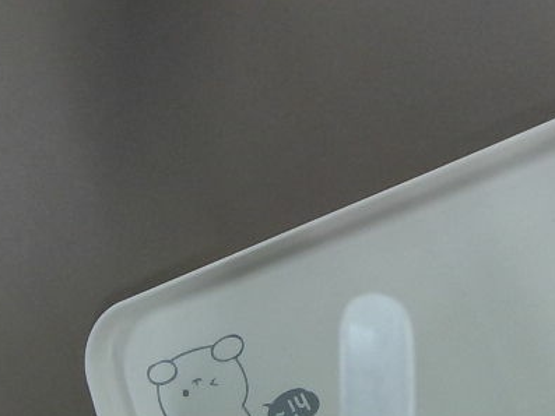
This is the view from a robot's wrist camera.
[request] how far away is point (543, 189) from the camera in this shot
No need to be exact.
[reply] 27 centimetres
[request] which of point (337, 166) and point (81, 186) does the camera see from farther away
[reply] point (81, 186)
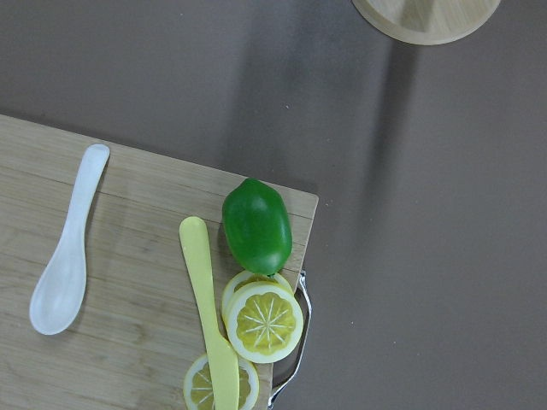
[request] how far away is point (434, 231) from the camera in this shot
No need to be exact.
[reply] 34 centimetres
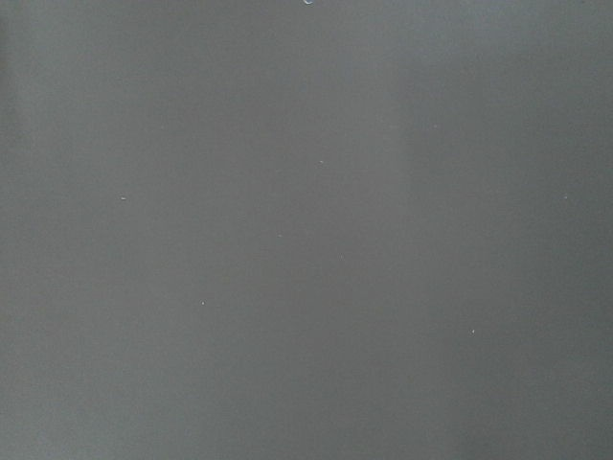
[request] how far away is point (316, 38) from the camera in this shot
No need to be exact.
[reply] 33 centimetres
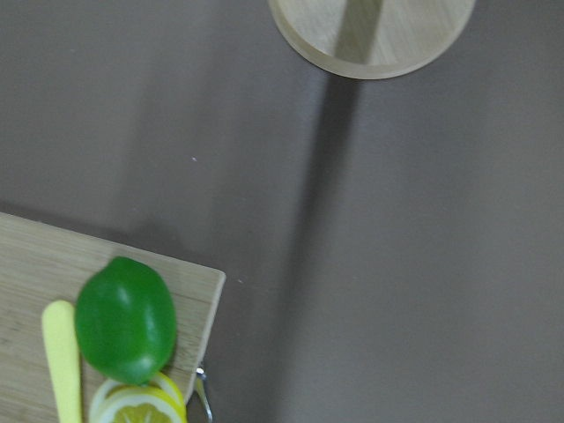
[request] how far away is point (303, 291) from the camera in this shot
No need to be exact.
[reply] 28 centimetres
